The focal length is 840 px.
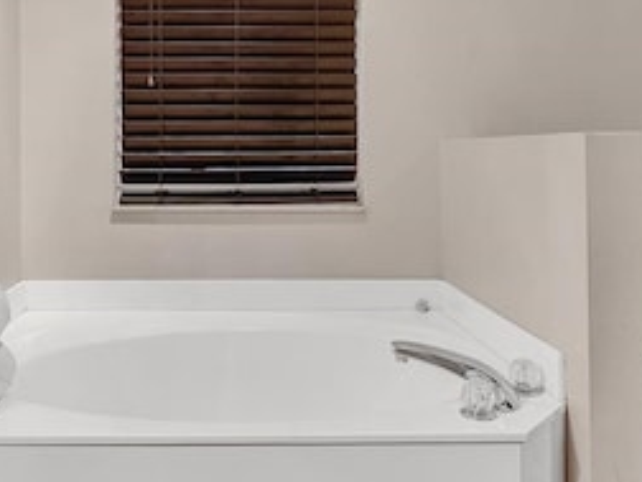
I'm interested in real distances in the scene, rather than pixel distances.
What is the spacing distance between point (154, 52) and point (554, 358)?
5.03 ft

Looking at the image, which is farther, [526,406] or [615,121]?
[615,121]

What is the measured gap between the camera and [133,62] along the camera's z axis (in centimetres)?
266

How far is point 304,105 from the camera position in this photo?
107 inches

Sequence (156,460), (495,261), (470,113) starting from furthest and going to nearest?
1. (470,113)
2. (495,261)
3. (156,460)

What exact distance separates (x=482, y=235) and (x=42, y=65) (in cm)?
146

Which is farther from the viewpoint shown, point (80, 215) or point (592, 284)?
point (80, 215)

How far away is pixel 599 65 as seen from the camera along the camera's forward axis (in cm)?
280

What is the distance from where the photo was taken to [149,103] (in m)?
2.67

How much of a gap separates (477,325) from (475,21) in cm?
100

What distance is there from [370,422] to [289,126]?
4.10 ft

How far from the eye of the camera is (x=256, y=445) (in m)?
1.65

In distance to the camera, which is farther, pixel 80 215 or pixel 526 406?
pixel 80 215

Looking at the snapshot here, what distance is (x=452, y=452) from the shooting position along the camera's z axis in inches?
67.1

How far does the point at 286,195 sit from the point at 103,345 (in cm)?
80

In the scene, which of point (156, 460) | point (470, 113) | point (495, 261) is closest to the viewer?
point (156, 460)

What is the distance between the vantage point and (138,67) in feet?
8.72

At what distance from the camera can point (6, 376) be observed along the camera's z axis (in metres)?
1.83

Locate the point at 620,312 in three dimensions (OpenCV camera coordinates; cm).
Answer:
(60, 13, 181)

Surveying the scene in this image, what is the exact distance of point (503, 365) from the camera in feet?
6.86

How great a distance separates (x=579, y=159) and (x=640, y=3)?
1.30 metres

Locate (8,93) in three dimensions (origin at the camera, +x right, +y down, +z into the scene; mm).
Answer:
(-966, -456, 2469)

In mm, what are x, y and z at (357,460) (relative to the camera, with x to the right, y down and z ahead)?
(63, 407, 1682)
